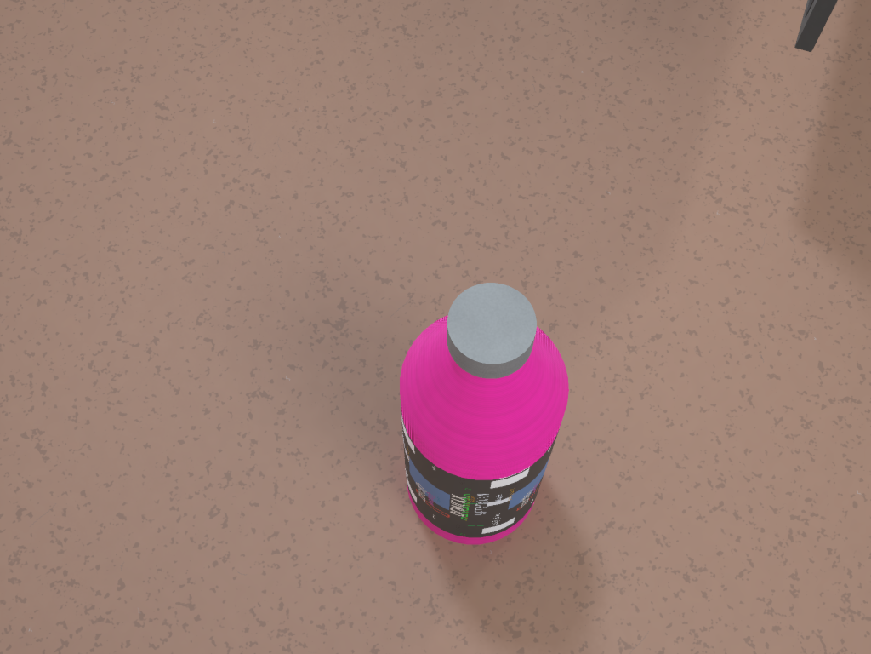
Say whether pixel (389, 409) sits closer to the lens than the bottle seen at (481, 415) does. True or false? false
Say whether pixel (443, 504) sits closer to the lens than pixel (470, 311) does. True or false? false
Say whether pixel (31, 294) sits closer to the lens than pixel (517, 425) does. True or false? false
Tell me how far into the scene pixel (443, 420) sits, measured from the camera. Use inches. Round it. 15 inches
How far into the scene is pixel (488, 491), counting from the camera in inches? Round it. 17 inches
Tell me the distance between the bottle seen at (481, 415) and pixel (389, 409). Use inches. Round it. 7 inches
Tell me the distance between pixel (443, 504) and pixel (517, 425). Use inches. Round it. 3 inches
